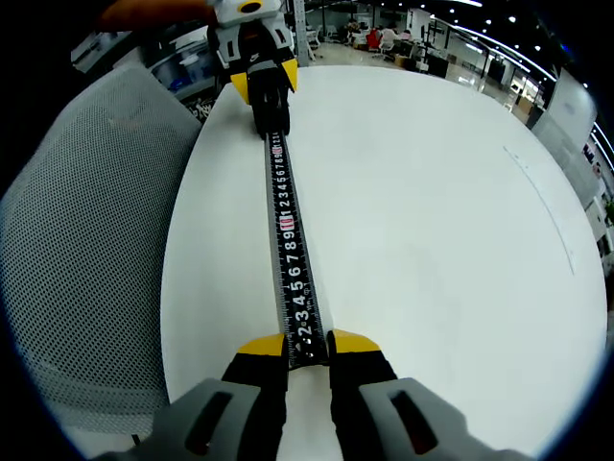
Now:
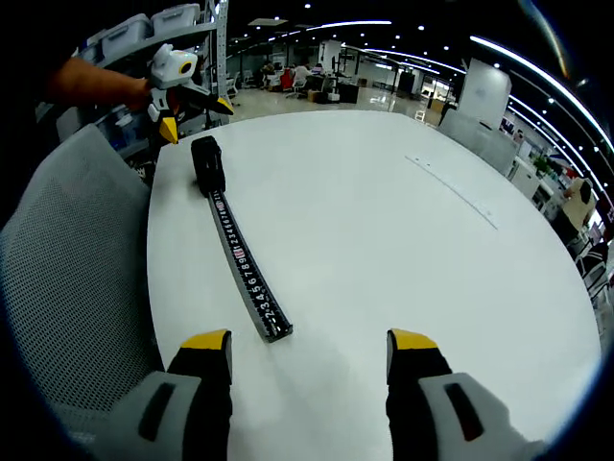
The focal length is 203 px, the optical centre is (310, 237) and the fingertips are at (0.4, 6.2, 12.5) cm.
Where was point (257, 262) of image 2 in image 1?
[305, 230]
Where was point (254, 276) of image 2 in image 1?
[299, 262]
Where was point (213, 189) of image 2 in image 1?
[272, 130]
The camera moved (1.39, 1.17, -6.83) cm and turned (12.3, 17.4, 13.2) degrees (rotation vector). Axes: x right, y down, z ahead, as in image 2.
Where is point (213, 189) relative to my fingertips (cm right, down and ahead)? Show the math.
Same point in image 1: (272, 130)
Lens distortion: too large to triangulate
Estimated depth ≈ 28.9 cm
Right of the camera ≈ -15.4 cm
Down from the camera ≈ -7.5 cm
From the fingertips = (right, down, depth) − fingertips = (-15.4, -7.5, 28.9) − (0.4, 6.2, 12.5) = (-15.8, -13.7, 16.4) cm
Is that point where the fingertips would close? no
